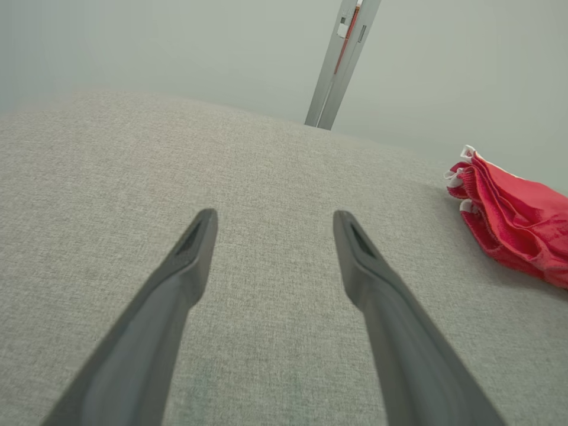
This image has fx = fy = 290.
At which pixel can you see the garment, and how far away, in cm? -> 538,236, 24.2 cm
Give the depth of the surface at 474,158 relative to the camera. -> 30.1 cm.
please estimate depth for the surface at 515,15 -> 60.4 cm.
